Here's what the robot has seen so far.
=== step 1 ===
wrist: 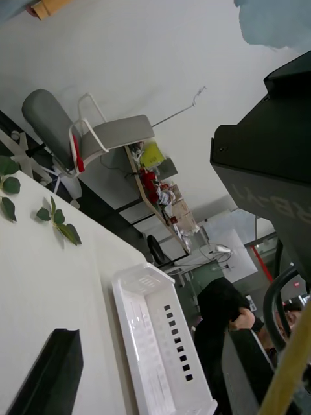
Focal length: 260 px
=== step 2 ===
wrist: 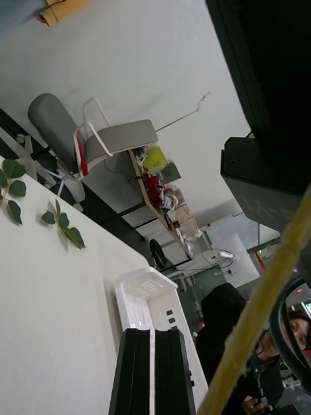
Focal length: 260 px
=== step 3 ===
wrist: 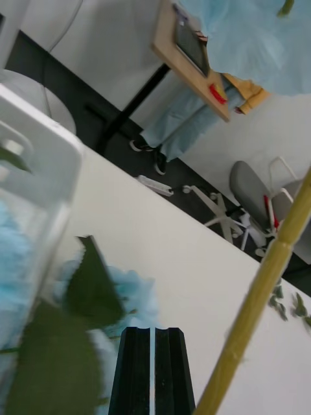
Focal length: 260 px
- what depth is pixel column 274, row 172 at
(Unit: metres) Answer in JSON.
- {"estimate_m": 2.23}
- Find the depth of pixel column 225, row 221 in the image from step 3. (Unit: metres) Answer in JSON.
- {"estimate_m": 2.04}
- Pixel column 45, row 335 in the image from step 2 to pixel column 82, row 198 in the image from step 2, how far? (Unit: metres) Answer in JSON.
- {"estimate_m": 2.16}
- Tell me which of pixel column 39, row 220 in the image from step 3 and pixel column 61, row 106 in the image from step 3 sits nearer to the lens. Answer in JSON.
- {"estimate": "pixel column 39, row 220 in the image from step 3"}
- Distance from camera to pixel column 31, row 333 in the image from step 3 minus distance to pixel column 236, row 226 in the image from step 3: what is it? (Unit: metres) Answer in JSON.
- {"estimate_m": -2.04}
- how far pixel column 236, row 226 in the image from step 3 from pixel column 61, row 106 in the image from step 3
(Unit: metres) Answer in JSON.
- {"estimate_m": 1.68}
